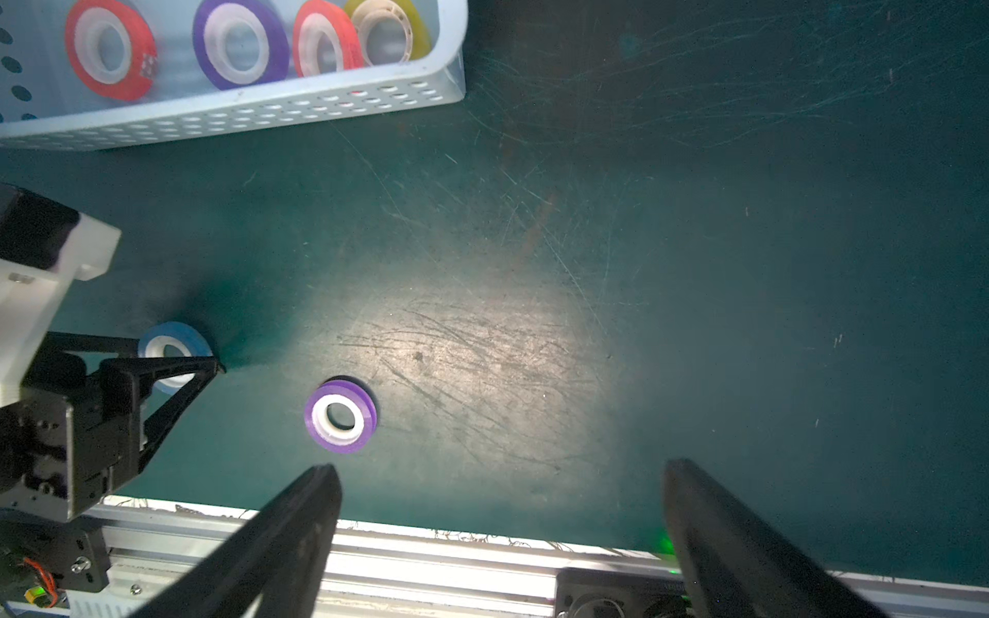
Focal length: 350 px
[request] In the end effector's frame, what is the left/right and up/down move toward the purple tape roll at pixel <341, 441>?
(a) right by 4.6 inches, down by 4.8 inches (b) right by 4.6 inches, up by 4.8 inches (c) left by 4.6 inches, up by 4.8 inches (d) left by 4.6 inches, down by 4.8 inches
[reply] (d)
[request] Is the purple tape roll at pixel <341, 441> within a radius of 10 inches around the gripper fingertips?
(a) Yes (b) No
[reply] (a)
